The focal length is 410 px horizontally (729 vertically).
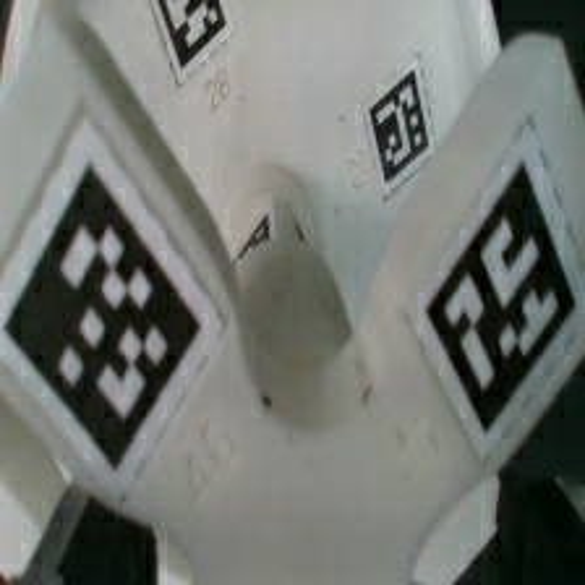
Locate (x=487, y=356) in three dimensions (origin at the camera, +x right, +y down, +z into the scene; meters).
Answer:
(0.027, 0.005, 0.058)

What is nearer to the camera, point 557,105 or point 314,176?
point 557,105

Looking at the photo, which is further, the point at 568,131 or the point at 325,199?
the point at 325,199

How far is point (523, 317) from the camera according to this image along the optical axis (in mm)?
65

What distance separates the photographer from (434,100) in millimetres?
174

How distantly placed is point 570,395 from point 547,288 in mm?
187

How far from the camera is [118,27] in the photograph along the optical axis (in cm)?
15.4

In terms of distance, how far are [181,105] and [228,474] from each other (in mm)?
120

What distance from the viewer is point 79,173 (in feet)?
0.165

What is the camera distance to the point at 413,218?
60mm

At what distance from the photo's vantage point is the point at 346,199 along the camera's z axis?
178mm

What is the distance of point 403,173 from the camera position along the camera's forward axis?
7.05 inches

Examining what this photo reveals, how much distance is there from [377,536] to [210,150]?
0.124 metres

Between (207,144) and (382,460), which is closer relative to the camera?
(382,460)

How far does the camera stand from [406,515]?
66mm

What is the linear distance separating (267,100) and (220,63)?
0.065ft

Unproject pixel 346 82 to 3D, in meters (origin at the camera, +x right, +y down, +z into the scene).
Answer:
(0.020, -0.047, 0.168)

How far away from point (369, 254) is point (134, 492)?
5.43 inches

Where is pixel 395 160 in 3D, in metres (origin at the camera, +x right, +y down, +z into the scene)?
(0.043, -0.031, 0.178)

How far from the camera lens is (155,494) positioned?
0.204ft
